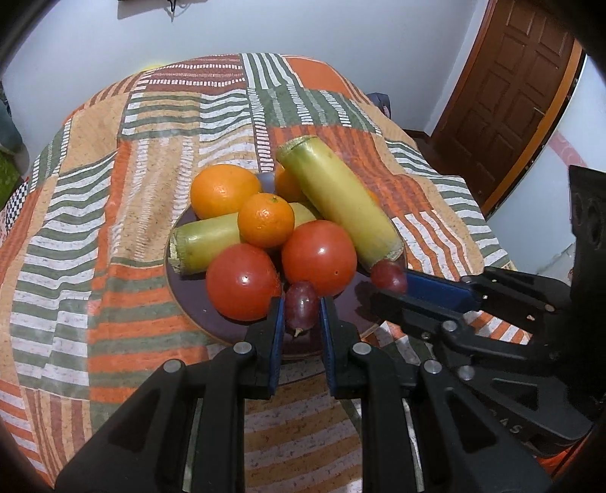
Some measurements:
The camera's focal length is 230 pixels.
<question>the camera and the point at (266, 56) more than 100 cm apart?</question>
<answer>no</answer>
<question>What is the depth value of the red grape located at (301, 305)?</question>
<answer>about 11.4 cm</answer>
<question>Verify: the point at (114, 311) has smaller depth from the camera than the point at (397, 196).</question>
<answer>yes</answer>
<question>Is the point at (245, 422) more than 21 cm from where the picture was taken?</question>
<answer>no</answer>
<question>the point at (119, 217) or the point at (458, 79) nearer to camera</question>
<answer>the point at (119, 217)</answer>
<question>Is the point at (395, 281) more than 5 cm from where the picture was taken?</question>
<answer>yes</answer>
